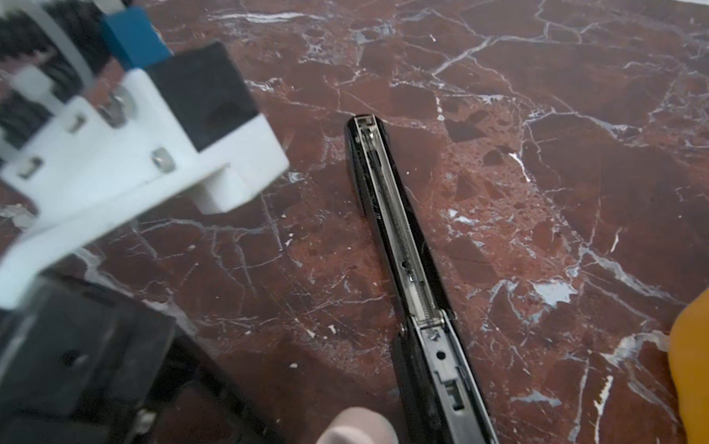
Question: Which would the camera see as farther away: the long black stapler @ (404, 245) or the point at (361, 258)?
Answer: the point at (361, 258)

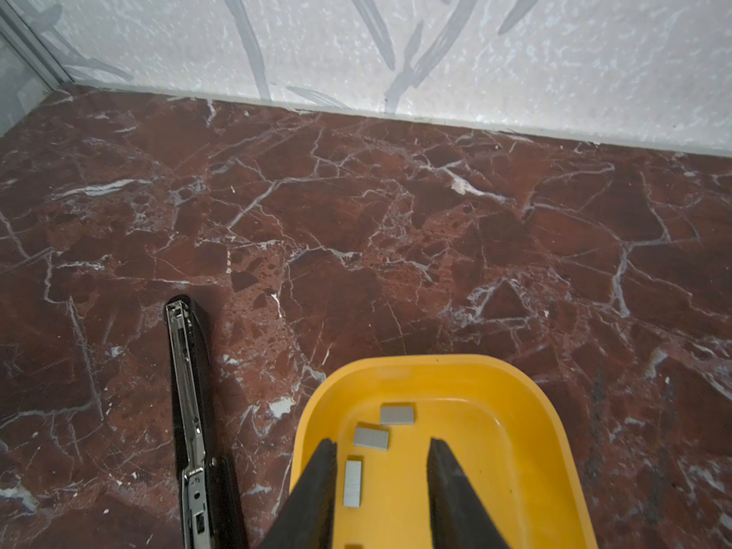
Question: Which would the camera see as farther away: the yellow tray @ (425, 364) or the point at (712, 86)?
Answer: the point at (712, 86)

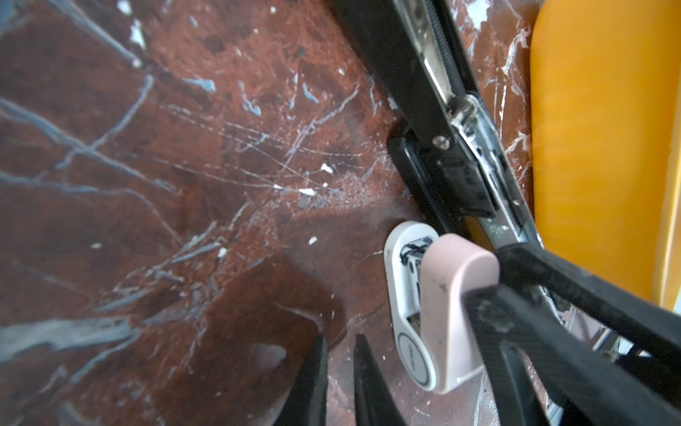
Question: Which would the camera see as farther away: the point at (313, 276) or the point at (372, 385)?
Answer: the point at (313, 276)

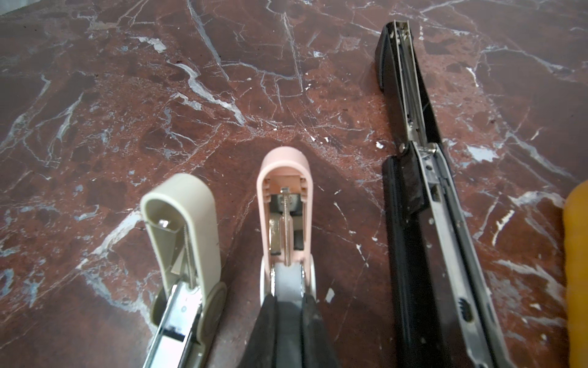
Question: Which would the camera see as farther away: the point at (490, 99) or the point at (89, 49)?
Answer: the point at (89, 49)

